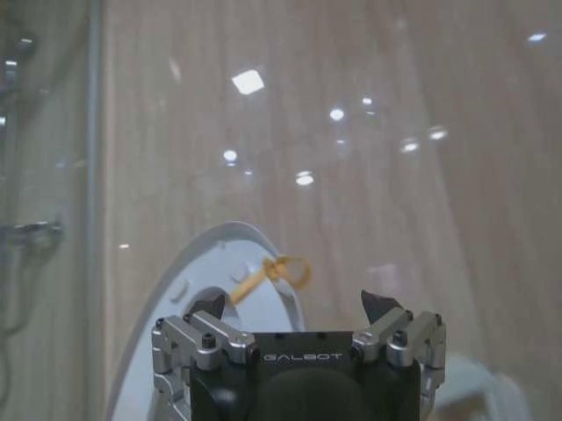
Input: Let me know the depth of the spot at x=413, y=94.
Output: 70.9 cm
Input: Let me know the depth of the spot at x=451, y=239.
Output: 63.5 cm
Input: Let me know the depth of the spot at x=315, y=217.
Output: 75.4 cm
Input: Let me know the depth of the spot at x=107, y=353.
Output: 91.8 cm
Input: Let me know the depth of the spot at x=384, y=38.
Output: 75.9 cm
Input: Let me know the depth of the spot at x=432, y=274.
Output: 63.9 cm
